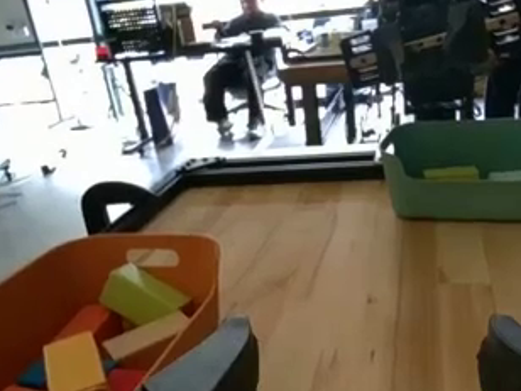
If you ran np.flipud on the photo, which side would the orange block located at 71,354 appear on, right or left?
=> left
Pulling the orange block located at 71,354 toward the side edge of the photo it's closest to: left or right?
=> left
